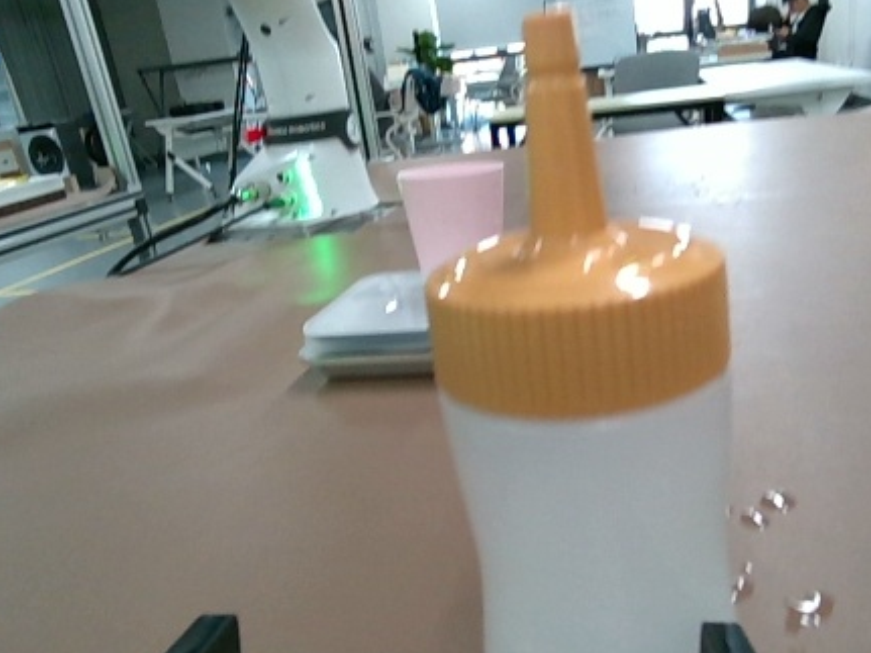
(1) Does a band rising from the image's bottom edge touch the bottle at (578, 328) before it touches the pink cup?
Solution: yes
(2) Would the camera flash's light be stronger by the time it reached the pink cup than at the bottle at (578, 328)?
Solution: no
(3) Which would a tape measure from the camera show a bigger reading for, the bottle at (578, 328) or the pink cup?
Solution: the pink cup
